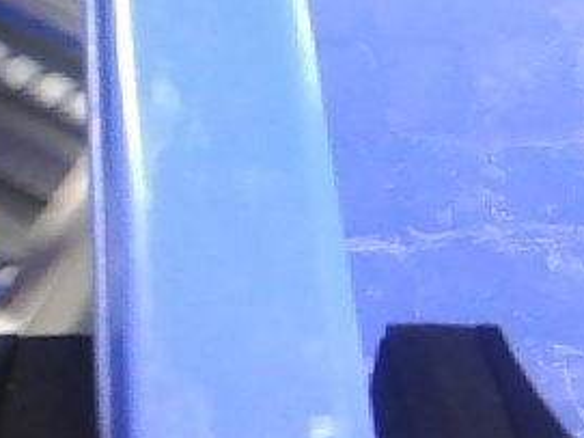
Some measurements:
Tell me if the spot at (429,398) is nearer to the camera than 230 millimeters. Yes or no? Yes.
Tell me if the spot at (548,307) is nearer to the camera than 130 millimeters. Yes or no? No.
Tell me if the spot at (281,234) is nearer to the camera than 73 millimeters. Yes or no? No.
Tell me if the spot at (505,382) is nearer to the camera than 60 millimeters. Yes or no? No.
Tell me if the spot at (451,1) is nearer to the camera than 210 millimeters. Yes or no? No.
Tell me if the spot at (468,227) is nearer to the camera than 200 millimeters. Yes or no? No.
